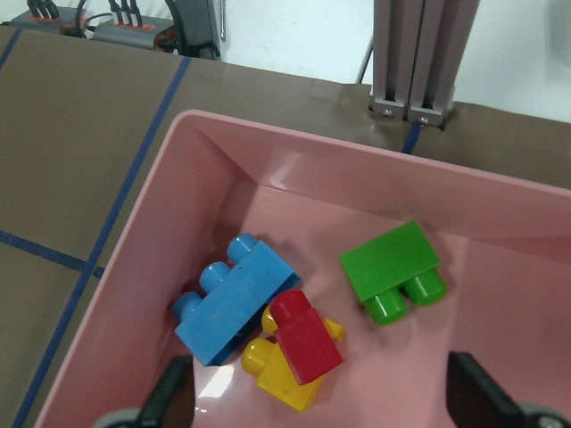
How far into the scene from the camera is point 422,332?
313mm

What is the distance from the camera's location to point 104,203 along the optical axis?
1.331 feet

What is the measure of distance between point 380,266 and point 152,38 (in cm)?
40.7

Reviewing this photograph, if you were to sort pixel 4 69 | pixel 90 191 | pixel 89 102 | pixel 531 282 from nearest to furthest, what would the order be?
pixel 531 282 → pixel 90 191 → pixel 89 102 → pixel 4 69

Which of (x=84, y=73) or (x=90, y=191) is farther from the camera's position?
(x=84, y=73)

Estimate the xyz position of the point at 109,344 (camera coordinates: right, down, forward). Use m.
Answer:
(-0.119, 0.088, 0.278)

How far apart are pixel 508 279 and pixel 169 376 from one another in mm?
273

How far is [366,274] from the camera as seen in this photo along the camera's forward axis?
0.979 ft

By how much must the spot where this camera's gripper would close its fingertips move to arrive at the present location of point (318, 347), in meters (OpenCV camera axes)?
(0.008, 0.030, 0.113)

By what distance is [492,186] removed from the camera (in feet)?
0.79

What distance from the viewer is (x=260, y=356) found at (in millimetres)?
298

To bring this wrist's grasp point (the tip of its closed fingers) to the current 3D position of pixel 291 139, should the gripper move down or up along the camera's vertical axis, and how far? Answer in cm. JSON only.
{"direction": "up", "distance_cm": 10.6}

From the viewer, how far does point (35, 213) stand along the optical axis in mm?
418

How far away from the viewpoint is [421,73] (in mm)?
301

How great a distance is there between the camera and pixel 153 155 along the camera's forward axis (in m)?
0.41

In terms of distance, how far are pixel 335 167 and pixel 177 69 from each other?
245 mm

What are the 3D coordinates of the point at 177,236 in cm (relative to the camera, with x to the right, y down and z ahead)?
(-8.6, 1.8, 32.5)

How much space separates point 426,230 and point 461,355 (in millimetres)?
204

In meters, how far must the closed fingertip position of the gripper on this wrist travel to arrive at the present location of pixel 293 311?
0.13

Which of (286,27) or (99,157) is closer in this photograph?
(99,157)

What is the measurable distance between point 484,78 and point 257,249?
1.011 feet

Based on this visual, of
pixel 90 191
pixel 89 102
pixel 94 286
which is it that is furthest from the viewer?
pixel 89 102

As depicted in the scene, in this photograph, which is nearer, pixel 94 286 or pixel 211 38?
pixel 94 286

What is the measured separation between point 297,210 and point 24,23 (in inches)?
19.29

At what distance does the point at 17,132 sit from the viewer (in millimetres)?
456

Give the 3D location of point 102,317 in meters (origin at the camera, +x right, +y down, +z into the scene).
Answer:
(-0.119, 0.067, 0.266)

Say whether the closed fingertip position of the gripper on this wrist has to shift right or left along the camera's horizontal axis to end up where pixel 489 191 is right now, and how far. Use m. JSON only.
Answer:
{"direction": "right", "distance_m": 0.107}
